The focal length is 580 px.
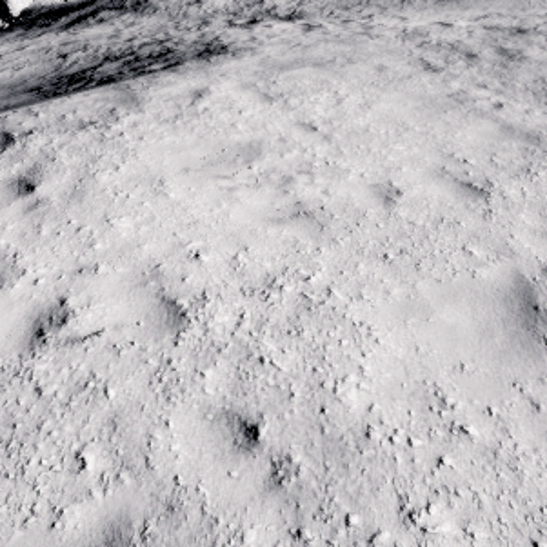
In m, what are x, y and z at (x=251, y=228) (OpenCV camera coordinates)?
(-0.22, -0.47, 6.27)

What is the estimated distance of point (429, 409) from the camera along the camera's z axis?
4159 millimetres

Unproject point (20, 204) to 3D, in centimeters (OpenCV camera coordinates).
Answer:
(-273, -73, 651)

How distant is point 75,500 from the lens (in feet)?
12.1

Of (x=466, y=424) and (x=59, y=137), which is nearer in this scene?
(x=466, y=424)

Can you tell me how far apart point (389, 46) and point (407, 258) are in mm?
10723

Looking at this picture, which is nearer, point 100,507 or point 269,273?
point 100,507

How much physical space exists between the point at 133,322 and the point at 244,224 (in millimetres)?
1872

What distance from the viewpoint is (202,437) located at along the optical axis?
4022mm

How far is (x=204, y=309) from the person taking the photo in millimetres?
5059

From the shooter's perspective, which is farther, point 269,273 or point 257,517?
point 269,273

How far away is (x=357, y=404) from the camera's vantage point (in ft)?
13.8

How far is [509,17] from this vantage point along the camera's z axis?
66.2 ft

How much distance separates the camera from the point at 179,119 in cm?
874

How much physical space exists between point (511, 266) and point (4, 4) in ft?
202

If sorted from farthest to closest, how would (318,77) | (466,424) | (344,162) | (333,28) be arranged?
(333,28) → (318,77) → (344,162) → (466,424)

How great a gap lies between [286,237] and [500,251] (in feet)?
7.25

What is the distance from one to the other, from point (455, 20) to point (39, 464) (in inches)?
836

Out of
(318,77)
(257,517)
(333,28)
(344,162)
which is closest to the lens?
(257,517)

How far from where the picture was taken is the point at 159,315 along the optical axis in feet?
16.5

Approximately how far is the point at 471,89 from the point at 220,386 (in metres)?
8.54

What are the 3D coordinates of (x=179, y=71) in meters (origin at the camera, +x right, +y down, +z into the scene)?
(-1.80, -3.86, 11.59)

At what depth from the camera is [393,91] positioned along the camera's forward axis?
10.4 metres
